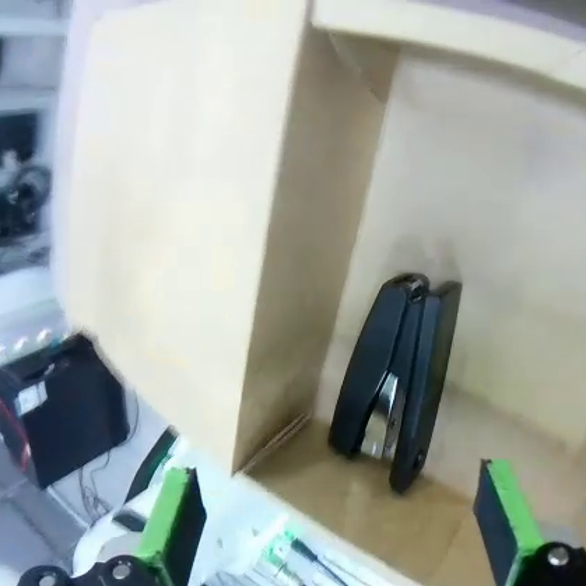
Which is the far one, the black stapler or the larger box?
the black stapler
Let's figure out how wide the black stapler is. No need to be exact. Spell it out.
two inches
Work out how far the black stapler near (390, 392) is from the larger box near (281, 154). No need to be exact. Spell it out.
six inches
